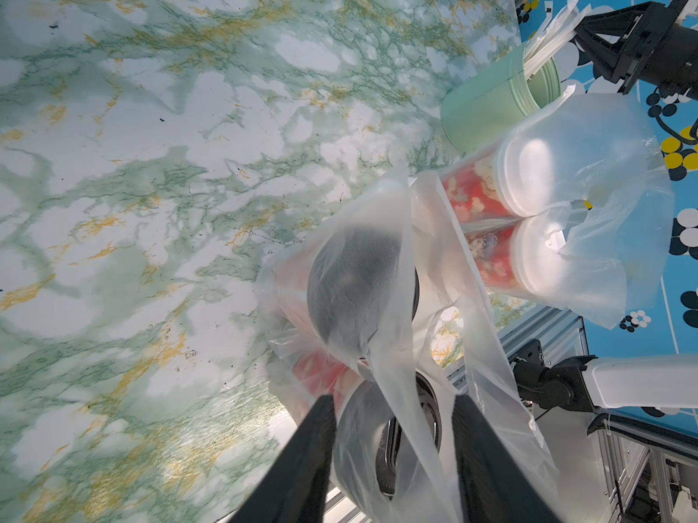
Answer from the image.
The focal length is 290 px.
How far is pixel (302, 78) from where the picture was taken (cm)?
Approx. 37.6 centimeters
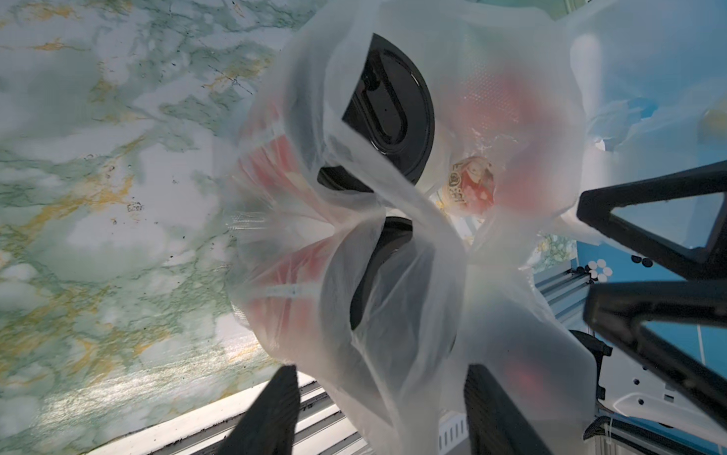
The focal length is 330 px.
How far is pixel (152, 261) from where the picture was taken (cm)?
Approx. 27.0 centimeters
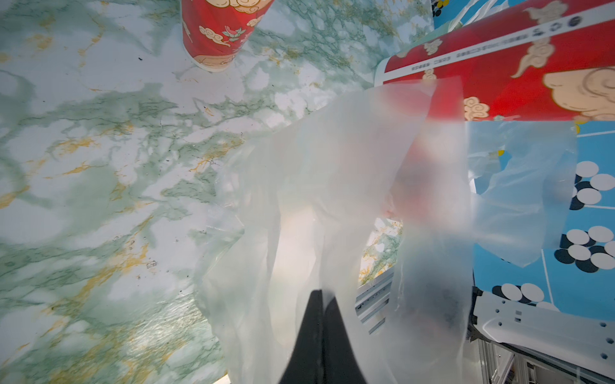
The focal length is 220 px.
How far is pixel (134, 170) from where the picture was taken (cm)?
Approx. 23.6 centimeters
